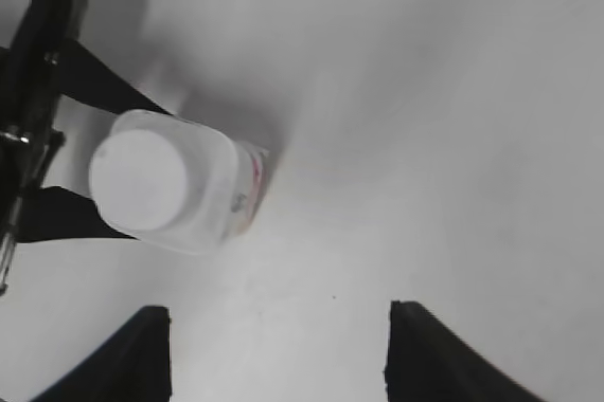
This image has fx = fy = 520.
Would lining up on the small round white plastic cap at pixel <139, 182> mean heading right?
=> No.
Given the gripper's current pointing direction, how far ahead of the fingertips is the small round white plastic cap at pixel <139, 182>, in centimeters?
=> 8 centimeters forward.
